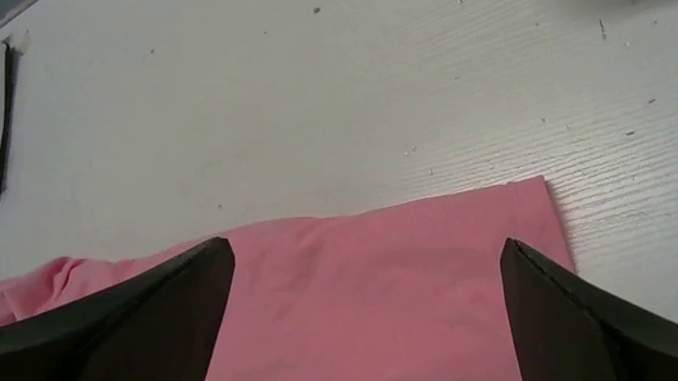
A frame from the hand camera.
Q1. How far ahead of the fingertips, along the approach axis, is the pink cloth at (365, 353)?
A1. approximately 2.1 inches

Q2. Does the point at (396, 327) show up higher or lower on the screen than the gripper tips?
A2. lower

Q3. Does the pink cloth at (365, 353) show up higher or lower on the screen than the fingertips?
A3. lower

